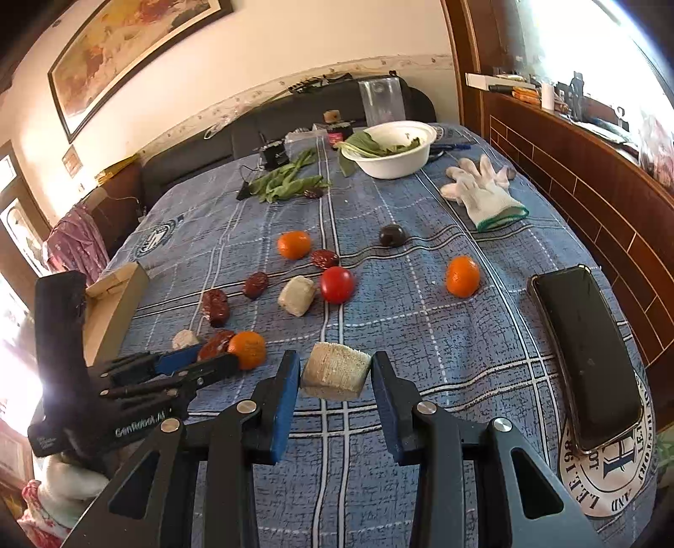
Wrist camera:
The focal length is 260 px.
Question: To crop this photo so the white glove stays in but the red tomato located at (x=337, y=285) is cut off, which side should I trim from, right or left?
Answer: Left

Question: If objects are stored in an array ordered by image column, with index 0 at the left, which gets index 0: the pale rough chunk or the white glove?
Answer: The pale rough chunk

Question: If someone wrongly assumed the pale rough chunk and the dark round fruit located at (x=392, y=235) were equally far from the camera, would they underestimate or overestimate how big the pale rough chunk is compared with the dark round fruit located at (x=392, y=235)?
Answer: Overestimate

Question: If y grows downward from the top of the photo, does the pale rough chunk have a smaller y than the red tomato located at (x=337, y=285)?
Answer: No

